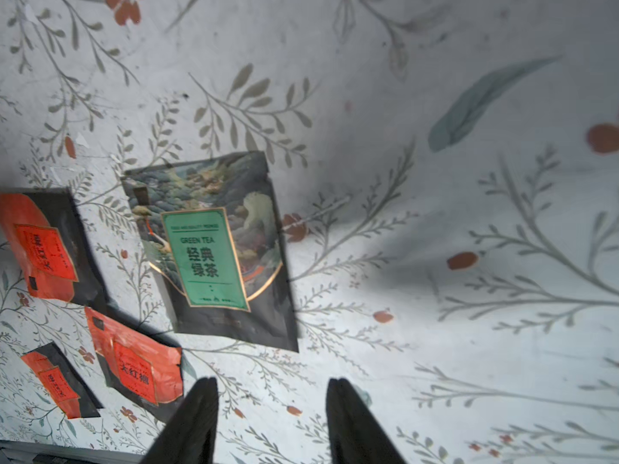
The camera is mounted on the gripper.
To land the fingertips on the green tea bag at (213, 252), translate the gripper 32 mm to the left, 13 mm up and 61 mm forward.
